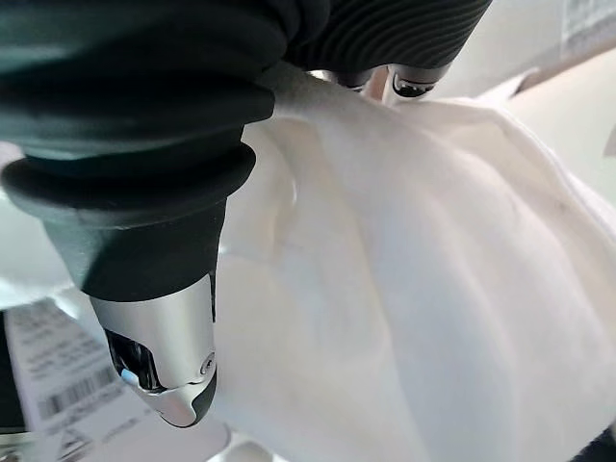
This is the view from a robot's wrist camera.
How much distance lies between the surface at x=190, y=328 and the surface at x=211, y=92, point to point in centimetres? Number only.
6.7

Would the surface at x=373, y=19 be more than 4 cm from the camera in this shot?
yes

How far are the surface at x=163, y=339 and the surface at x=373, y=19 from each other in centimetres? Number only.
10.9

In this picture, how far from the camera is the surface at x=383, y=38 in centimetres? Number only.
9.1

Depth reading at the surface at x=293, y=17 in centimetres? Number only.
6.1

